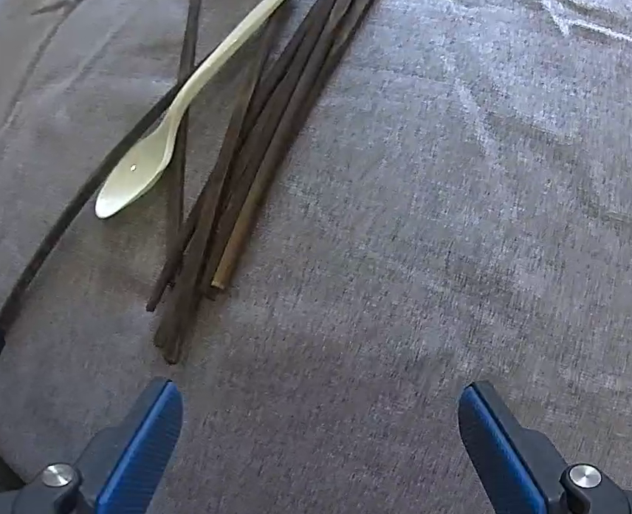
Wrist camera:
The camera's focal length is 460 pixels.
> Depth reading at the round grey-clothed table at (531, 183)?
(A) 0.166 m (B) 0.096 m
(A)
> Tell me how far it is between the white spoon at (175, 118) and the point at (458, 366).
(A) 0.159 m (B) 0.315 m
(A)
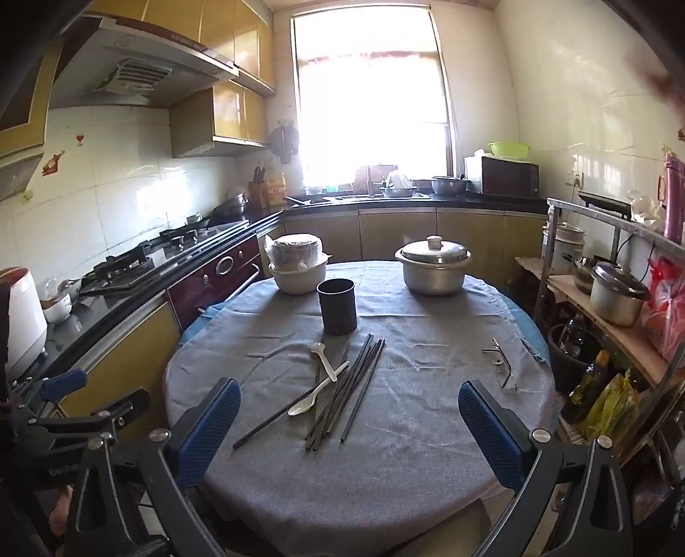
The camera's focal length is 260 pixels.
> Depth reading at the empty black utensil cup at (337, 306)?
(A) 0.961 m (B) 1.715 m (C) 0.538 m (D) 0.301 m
(C)
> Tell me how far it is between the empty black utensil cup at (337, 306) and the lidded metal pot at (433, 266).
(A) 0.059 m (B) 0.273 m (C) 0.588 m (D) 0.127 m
(B)
